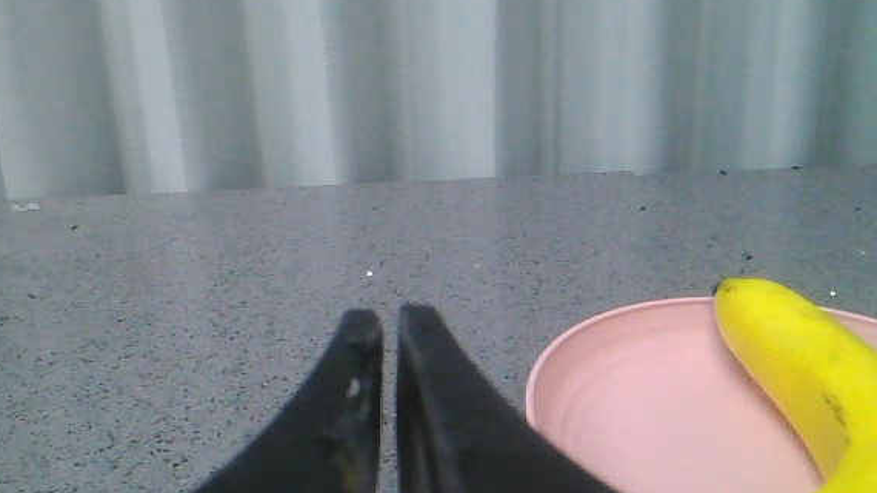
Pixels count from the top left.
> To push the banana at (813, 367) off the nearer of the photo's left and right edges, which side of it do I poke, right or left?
Left.
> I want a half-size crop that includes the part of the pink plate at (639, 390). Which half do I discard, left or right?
Left.
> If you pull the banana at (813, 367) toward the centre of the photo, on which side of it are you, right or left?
Left.
